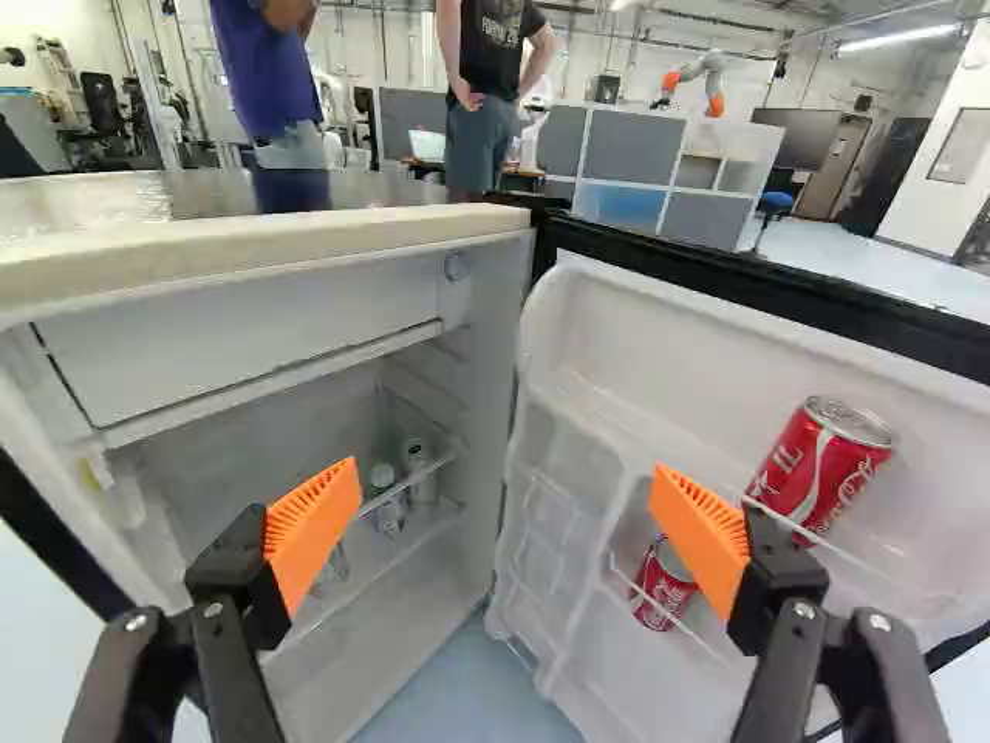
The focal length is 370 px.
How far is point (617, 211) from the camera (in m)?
3.398
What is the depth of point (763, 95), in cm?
660.2
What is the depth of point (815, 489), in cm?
24.2
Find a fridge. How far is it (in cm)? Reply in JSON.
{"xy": [191, 364], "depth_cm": 29.4}
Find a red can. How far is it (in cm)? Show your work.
Position in the image: (829, 449)
Endpoints: (789, 517), (857, 410)
Size in the image = √((857 - 789)² + (517 - 410)²) = 127 px
Actual size ≈ 8.5 cm
Depth = focal length × actual size / size in the image = 370 × 8.5 / 127 = 24.8 cm
